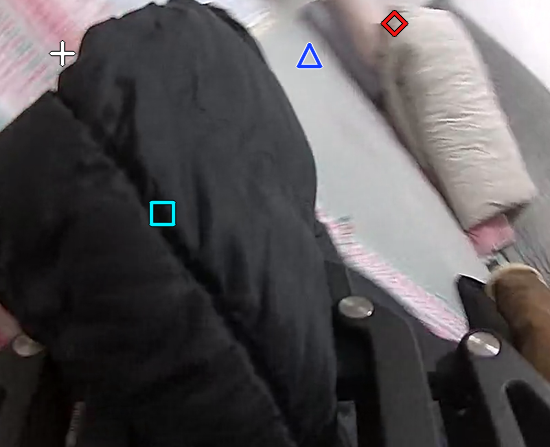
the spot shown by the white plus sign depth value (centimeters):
29
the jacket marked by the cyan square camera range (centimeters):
7
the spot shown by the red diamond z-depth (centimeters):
148
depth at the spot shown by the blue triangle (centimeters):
137
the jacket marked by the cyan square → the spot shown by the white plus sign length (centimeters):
30
